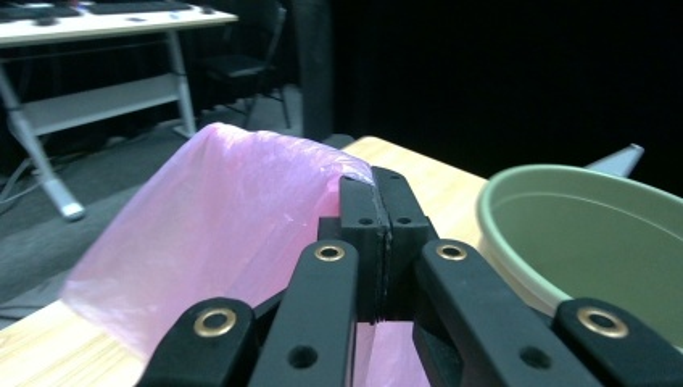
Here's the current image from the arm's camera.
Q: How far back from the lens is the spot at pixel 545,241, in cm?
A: 38.5 centimetres
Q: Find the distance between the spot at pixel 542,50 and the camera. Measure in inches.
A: 44.7 inches
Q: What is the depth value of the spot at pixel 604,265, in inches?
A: 14.4 inches
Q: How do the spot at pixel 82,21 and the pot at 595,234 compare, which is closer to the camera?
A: The pot at 595,234
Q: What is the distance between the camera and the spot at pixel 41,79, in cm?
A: 162.7 centimetres
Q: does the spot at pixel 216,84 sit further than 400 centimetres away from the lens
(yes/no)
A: No
